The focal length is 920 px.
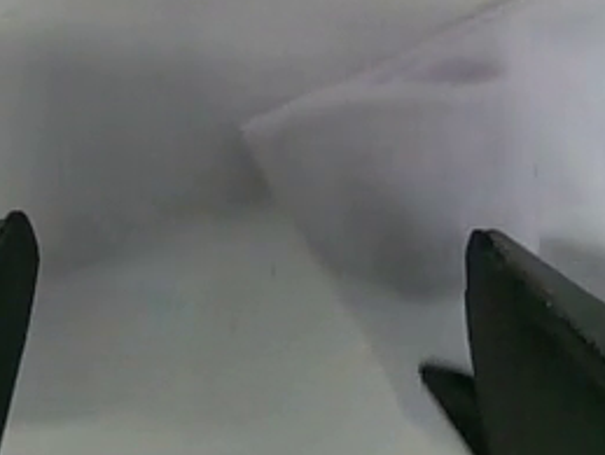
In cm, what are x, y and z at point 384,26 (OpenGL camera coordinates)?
(1.7, 4.1, -18.3)

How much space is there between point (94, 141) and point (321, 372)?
0.272ft

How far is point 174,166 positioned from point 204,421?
0.067m

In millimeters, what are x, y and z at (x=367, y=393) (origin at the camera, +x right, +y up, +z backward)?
(16, -40, -231)

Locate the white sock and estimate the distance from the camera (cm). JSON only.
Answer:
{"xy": [592, 134], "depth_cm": 21.7}

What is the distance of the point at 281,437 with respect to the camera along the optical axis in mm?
228

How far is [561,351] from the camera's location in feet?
0.334

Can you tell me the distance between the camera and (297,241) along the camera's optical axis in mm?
201

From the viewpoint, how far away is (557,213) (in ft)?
0.738

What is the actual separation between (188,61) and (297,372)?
0.083 meters

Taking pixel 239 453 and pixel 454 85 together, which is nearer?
pixel 454 85

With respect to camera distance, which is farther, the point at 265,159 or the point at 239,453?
the point at 239,453

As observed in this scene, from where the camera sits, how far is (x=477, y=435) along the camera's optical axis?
0.200 metres

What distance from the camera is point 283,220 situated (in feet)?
0.646

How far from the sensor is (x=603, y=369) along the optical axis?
91 millimetres

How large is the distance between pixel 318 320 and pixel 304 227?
0.026 m

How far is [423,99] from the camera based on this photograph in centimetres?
19.5

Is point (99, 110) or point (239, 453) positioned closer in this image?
point (99, 110)
